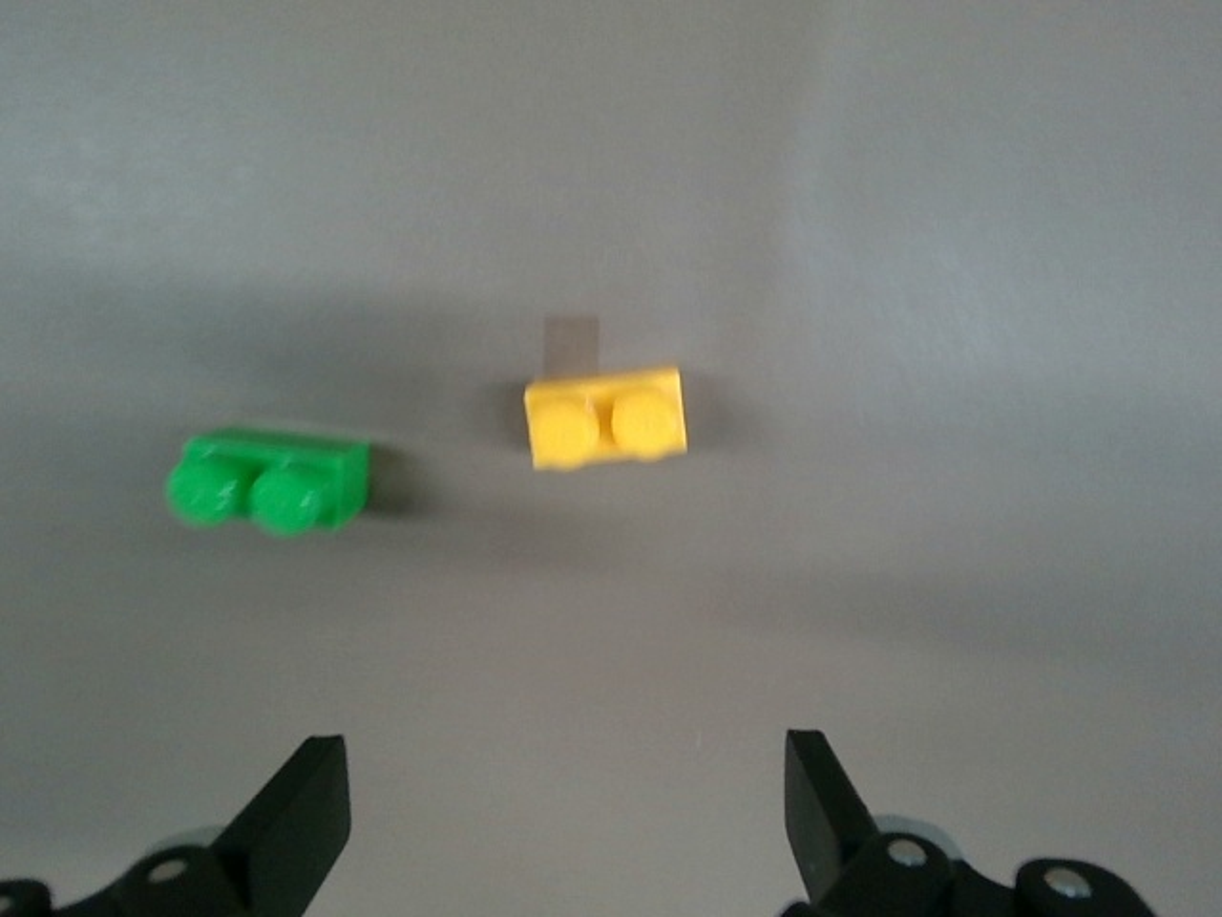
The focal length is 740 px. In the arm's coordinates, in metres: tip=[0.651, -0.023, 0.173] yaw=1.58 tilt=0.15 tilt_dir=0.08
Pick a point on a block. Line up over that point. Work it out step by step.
Block: at (625, 415)
Going straight down, the gripper lands at: (590, 504)
Error right in the picture ≈ 0.016 m
Error up in the picture ≈ 0.048 m
Picture right, in the arm's axes = (cos(yaw), sin(yaw)) = (cos(1.58), sin(1.58)) = (-0.009, 1.000)
Picture up, in the arm's axes = (-sin(yaw), cos(yaw)) = (-1.000, -0.009)
Move = error right × picture right + error up × picture up = 0.016 × (-0.009, 1.000) + 0.048 × (-1.000, -0.009) = (-0.048, 0.016) m
Goal = tip + move = (0.651, -0.023) + (-0.048, 0.016) = (0.603, -0.007) m
Length of the move = √((-0.048)² + 0.016²) = 0.051 m
Already lined up (within 0.02 m)? 0.051 ≥ 0.02, so no
